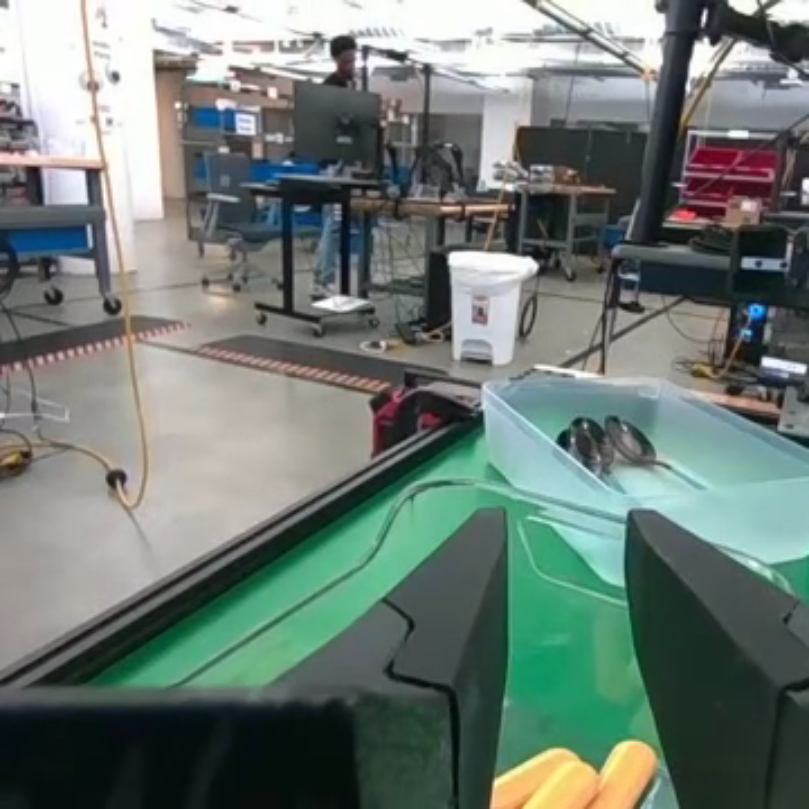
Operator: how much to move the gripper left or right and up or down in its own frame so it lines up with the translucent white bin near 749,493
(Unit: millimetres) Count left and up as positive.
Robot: -151, -158
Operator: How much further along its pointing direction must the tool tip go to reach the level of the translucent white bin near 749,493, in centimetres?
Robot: 33.6
